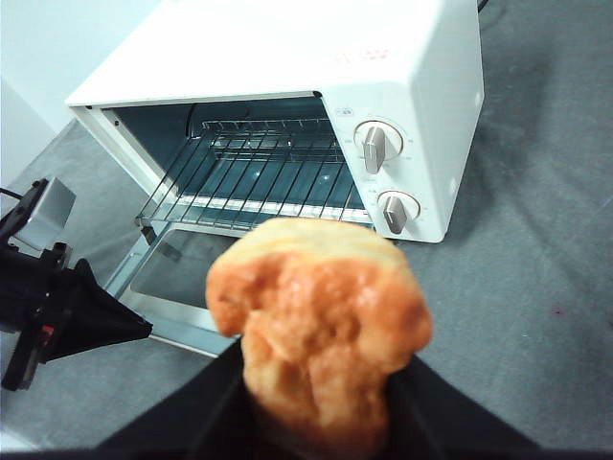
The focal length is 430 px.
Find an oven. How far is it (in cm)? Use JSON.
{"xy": [402, 68], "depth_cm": 27.2}
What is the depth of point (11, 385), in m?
0.328
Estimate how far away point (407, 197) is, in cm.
35.2
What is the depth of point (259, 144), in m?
0.588
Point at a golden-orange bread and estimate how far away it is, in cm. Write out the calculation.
Position in the image: (322, 322)
Edges: (243, 372), (422, 294)
Apparent span = sqrt((422 - 243)^2 + (372 - 294)^2) = 195 px
Physical span ≈ 3.8 cm
Distance = focal length * physical span / apparent span = 430 * 3.8 / 195 = 8.4 cm
